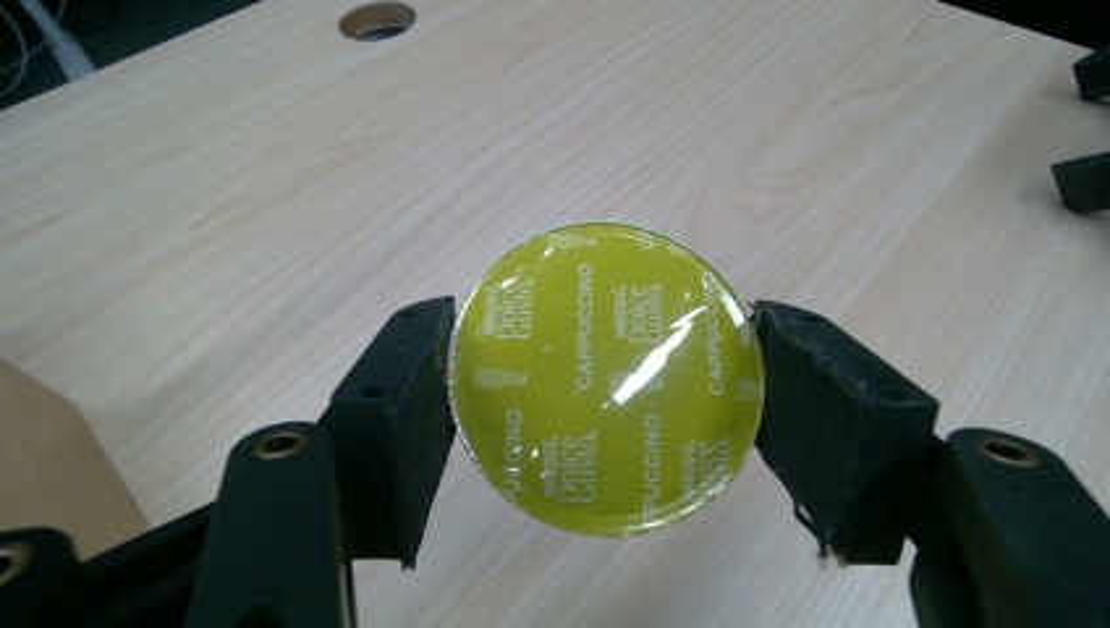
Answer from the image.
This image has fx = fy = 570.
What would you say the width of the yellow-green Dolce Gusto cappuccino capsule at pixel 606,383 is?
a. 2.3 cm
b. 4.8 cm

b. 4.8 cm

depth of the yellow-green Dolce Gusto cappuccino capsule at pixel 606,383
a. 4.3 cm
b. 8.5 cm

b. 8.5 cm

